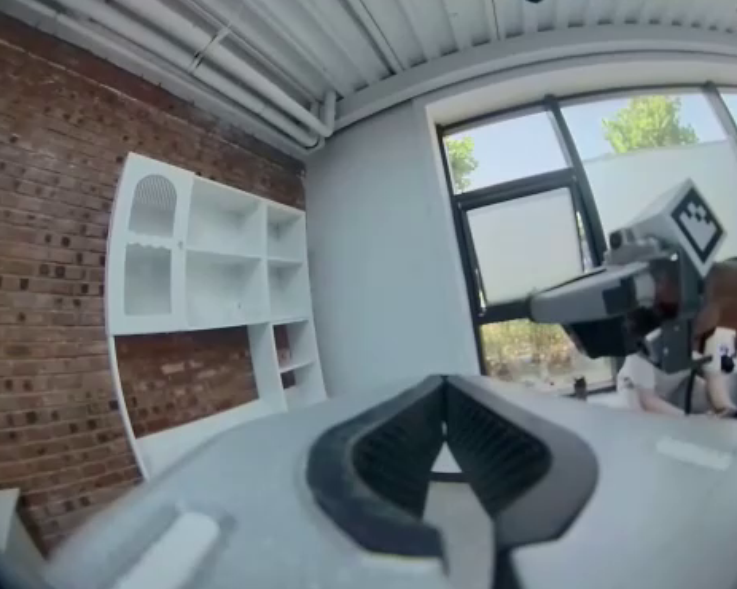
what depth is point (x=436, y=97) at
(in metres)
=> Close to 1.256 metres.
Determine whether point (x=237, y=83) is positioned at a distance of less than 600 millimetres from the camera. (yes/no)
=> No.
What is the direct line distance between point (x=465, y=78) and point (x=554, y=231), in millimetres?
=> They're about 1221 millimetres apart.
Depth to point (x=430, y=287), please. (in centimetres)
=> Maybe 134.1 centimetres.
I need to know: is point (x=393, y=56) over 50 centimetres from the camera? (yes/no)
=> Yes.
